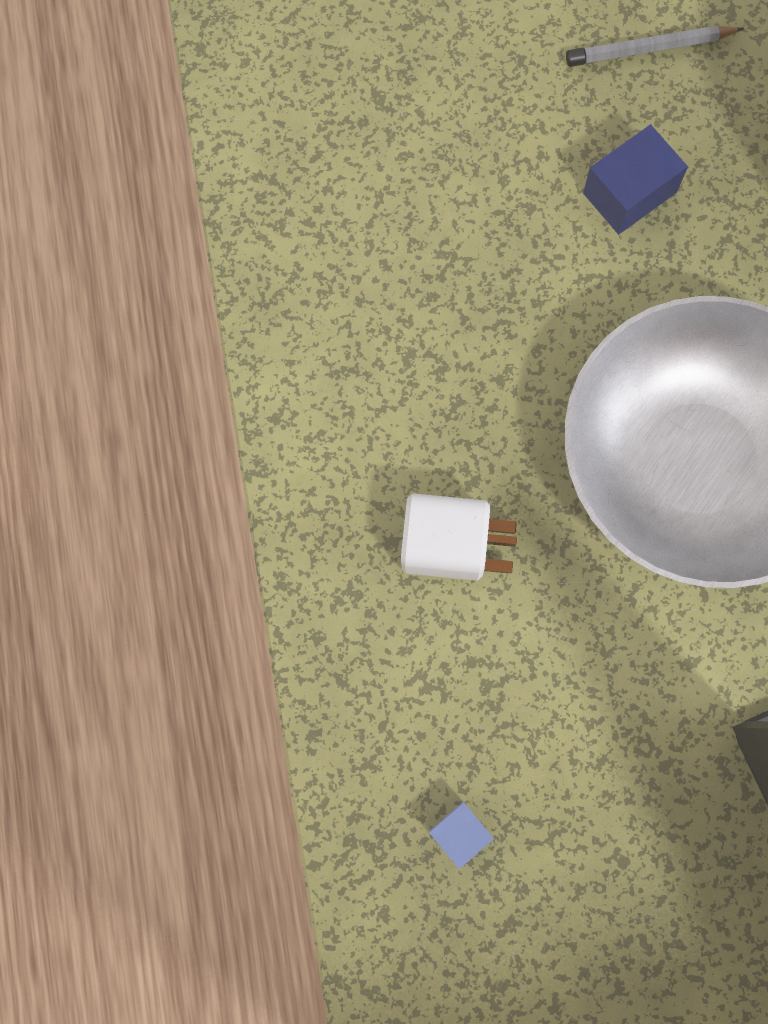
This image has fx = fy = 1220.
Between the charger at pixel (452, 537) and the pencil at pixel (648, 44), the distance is 32.8 cm.
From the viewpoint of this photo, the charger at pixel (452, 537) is 63.3 cm away.
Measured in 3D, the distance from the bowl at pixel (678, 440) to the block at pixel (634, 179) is 14.8 cm.
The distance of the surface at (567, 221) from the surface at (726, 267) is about 9.5 cm.
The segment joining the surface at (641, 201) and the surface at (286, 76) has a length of 22.9 cm.
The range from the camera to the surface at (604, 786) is 64.5 cm.
